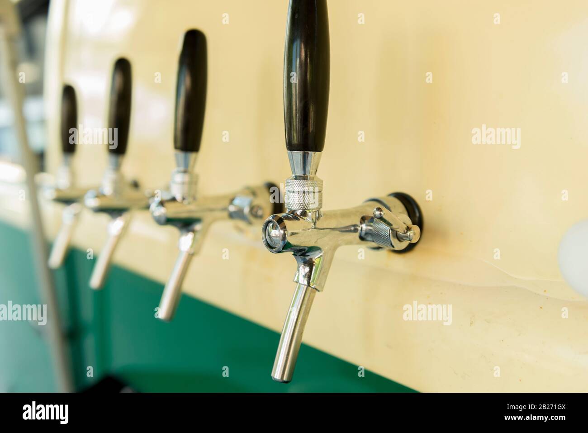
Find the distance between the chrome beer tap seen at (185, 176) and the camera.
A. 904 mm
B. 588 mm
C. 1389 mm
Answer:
B
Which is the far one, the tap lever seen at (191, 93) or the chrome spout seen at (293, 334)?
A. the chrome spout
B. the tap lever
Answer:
B
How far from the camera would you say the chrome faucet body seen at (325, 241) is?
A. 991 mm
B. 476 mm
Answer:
B
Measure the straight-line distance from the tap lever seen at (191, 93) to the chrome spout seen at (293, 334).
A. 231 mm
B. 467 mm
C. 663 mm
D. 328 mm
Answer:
A
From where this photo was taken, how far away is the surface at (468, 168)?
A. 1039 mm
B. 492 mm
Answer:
B
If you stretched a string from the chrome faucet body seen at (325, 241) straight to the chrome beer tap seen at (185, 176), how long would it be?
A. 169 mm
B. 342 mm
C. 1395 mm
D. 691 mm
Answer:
A
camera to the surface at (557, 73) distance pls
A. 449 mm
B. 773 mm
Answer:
A
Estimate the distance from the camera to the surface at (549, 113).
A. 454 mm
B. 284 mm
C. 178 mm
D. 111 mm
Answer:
A
